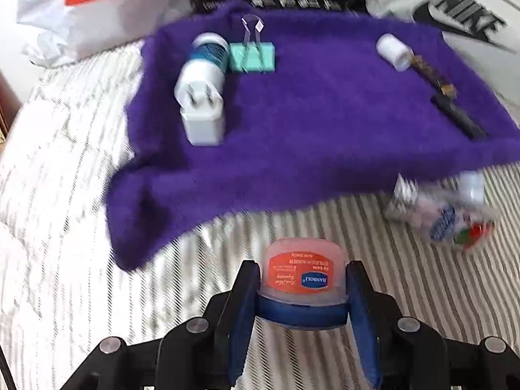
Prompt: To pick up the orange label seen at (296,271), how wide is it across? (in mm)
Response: 16 mm

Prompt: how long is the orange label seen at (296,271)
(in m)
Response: 0.025 m

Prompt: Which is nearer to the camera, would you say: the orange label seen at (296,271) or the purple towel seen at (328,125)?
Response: the orange label

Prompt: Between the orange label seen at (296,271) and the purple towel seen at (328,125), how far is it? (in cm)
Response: 15.7 cm

